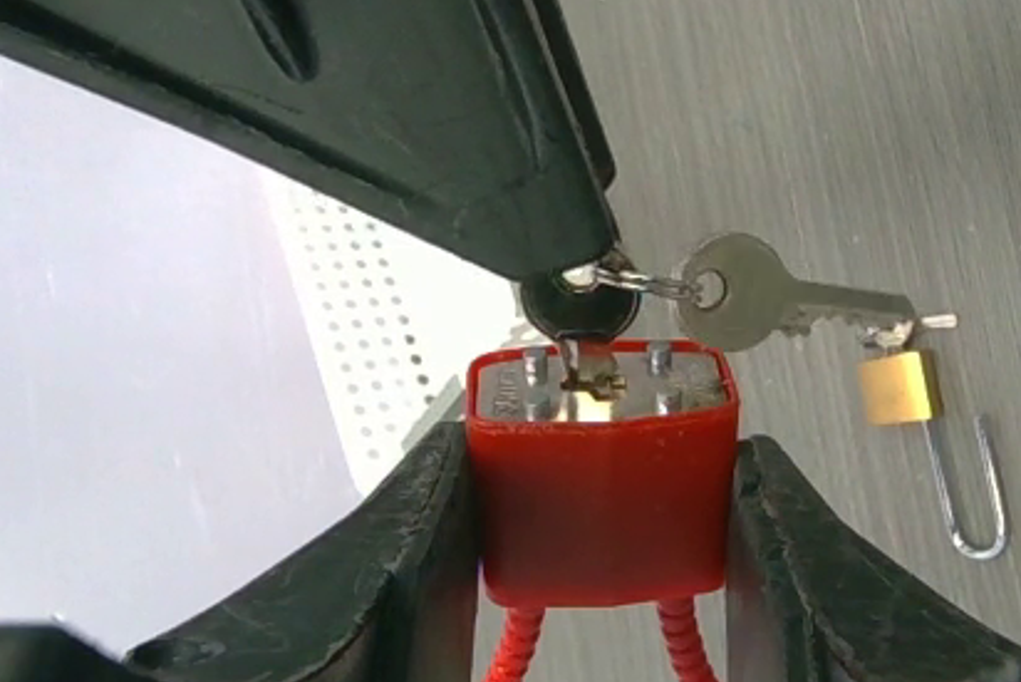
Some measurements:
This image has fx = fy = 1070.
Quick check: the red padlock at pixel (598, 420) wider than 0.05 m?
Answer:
No
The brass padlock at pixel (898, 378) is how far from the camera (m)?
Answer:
It's 0.401 m away.
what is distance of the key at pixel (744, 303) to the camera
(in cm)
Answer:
It's 13.4 cm away.
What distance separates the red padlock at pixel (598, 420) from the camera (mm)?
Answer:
Approximately 128 mm.
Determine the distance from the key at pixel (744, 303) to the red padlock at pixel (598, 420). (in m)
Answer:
About 0.024 m, straight-line.
